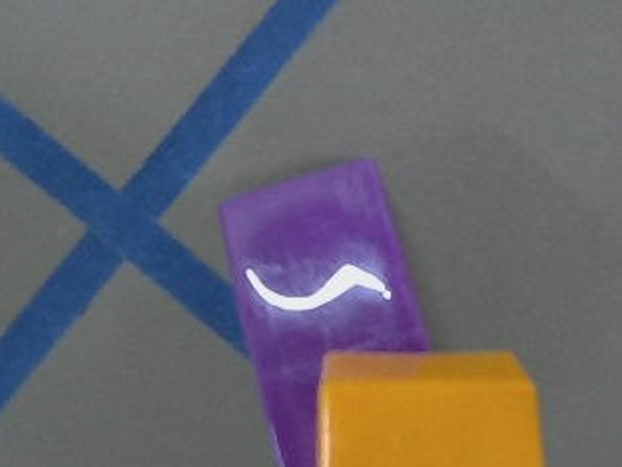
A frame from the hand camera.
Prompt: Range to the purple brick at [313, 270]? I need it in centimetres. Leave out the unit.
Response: 18.3

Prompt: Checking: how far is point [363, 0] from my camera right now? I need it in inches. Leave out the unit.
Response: 7.4

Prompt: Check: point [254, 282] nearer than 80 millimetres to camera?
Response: no

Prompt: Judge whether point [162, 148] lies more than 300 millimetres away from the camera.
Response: no

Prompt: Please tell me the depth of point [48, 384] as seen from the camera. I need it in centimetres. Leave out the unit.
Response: 19.6

